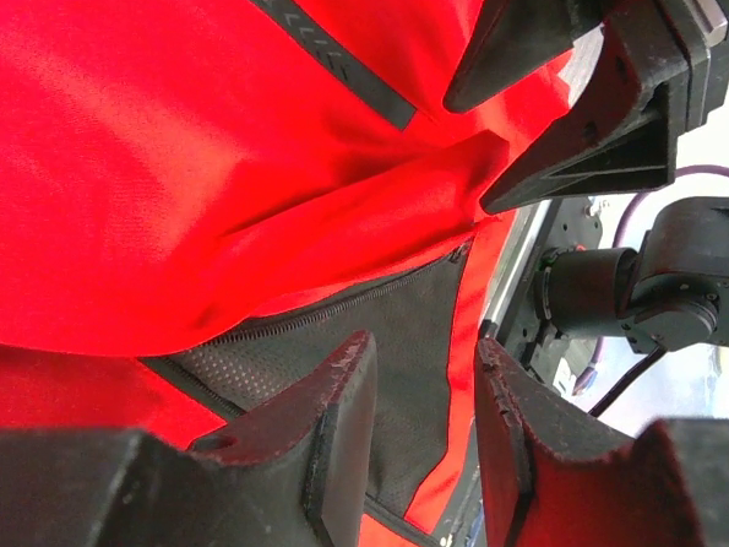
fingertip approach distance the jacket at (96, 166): 5.6 centimetres
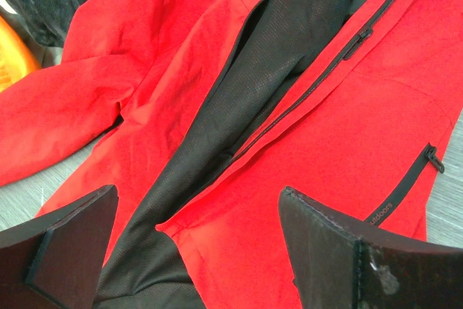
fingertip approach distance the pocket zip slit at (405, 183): 6.2 centimetres
